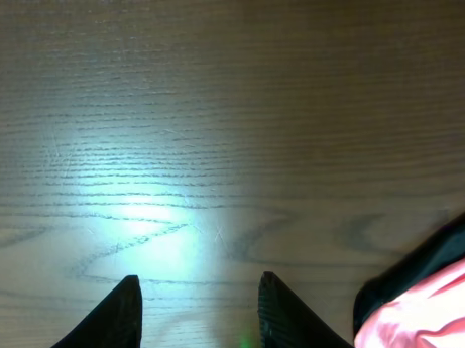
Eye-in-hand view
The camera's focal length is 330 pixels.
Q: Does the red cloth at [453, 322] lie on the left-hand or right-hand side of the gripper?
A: right
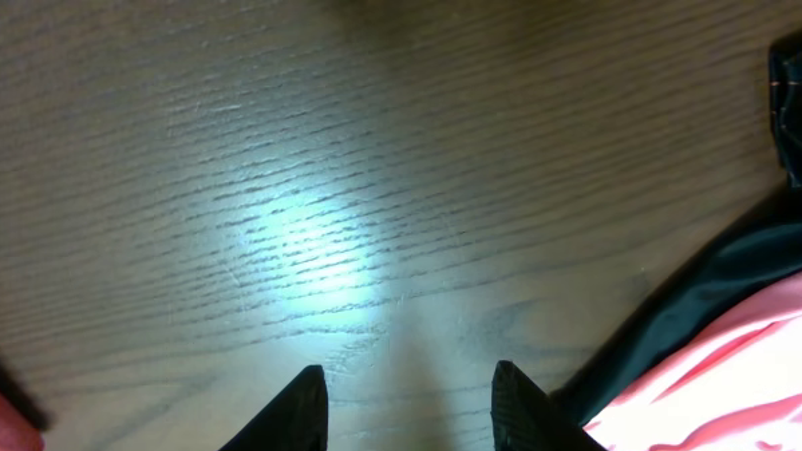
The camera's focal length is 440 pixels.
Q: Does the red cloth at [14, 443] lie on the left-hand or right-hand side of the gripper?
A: left
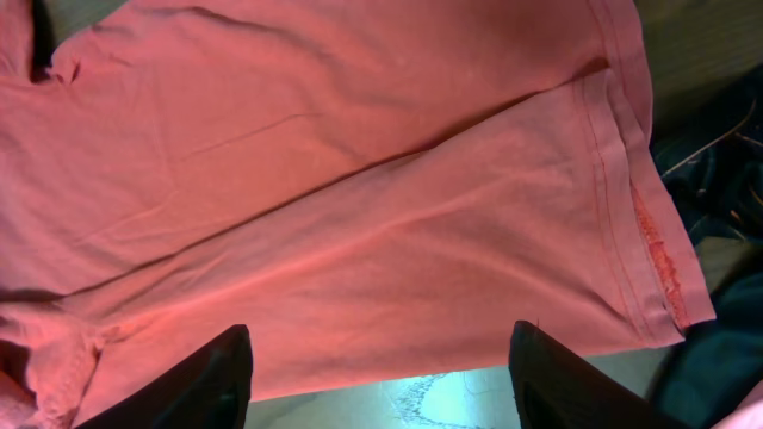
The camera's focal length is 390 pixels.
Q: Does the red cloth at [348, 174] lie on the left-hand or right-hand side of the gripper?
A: left
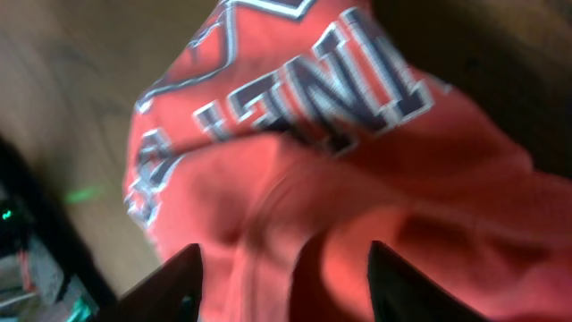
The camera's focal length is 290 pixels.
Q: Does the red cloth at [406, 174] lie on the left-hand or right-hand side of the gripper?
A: right
